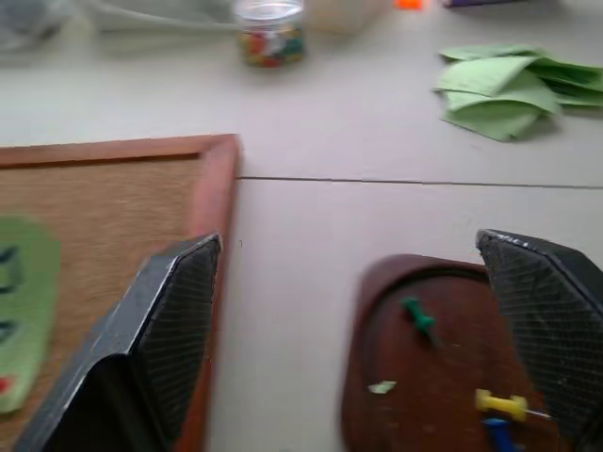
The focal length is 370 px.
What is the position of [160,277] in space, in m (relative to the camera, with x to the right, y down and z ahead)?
(-0.026, 0.010, 0.069)

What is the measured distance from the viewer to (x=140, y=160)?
8.50 inches

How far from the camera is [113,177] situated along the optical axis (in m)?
0.21

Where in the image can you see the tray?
(444, 378)

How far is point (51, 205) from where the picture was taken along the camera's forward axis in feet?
0.64

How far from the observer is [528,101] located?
23.9 cm

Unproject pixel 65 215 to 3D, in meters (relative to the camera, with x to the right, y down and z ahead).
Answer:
(-0.120, -0.006, 0.190)

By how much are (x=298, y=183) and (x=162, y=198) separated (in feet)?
0.24

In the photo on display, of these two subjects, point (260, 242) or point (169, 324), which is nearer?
point (169, 324)

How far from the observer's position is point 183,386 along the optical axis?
0.232 ft

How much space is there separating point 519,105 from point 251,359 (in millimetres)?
232

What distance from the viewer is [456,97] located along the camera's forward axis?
0.25 m

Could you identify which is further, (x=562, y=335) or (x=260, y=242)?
(x=260, y=242)

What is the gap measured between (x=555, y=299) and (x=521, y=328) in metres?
0.01

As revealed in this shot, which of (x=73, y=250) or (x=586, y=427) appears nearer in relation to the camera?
(x=586, y=427)

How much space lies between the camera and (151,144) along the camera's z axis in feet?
0.73

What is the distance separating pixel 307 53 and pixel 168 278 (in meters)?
0.28

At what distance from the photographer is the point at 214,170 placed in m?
0.20
